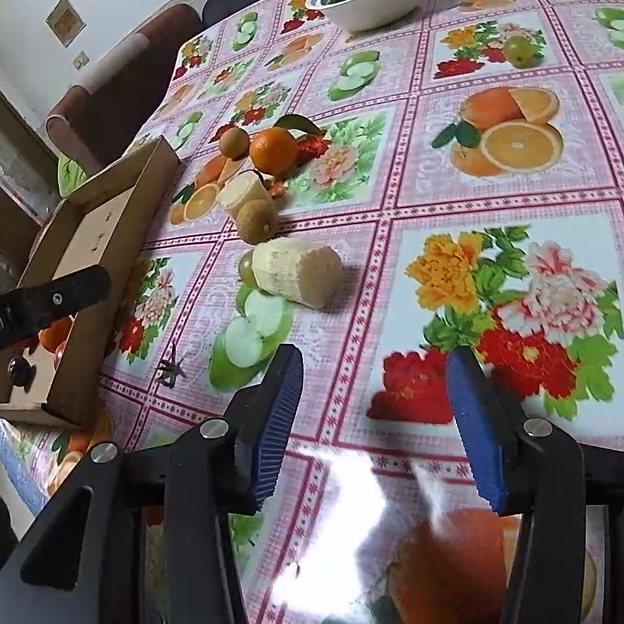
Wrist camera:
<question>Moving your eyes downward from the top of the picture, which do you hit first: the pale peeled sugarcane chunk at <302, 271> or the orange at <519, 146>?</question>
<answer>the orange</answer>
<question>Which direction, left or right as seen in the image, should the pale peeled sugarcane chunk be nudged to get it closer to the orange at <519, 146>?</question>
<answer>right</answer>
<question>Suppose I rotate this shot 90° clockwise to make it portrait. Will the brown fruit at <257, 223> sit higher or lower in the frame than the orange at <519, 146>?</question>
<answer>higher</answer>
